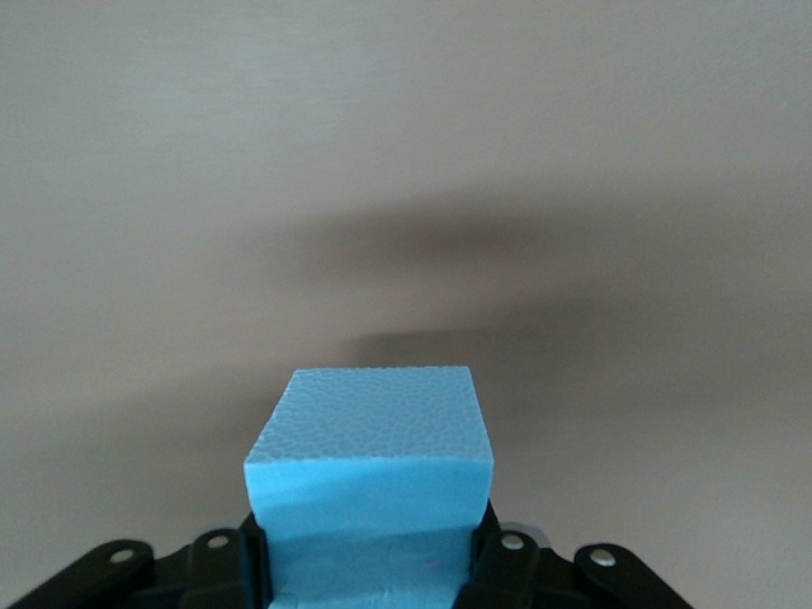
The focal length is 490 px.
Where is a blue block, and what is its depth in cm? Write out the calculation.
Pixel: (371, 459)
Edge pixels: (248, 487), (489, 487)
Size in pixels = 489 - 248 = 241 px
True size ~ 5.6 cm
Distance = focal length * true size / size in pixels = 490 * 5.6 / 241 = 11.4 cm
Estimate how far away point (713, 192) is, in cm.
22.0
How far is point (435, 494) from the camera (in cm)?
11.6
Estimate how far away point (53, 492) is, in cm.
24.3
